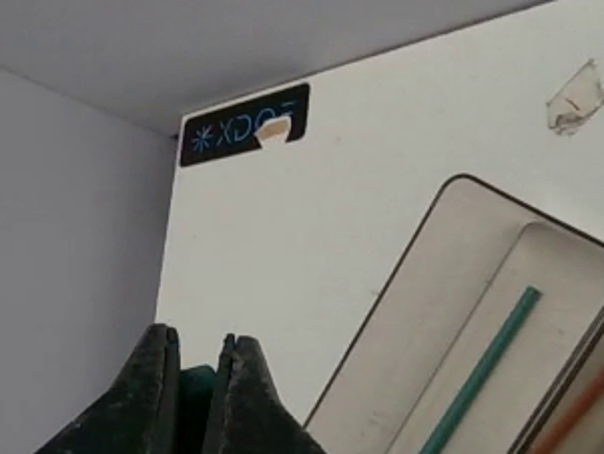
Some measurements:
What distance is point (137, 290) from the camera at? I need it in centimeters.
53.1 centimeters
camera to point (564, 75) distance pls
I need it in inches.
13.7 inches
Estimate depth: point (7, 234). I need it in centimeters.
46.9 centimeters
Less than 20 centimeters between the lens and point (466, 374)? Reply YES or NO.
NO
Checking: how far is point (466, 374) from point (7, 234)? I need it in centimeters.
28.8 centimeters
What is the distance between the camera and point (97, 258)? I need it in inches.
20.2 inches
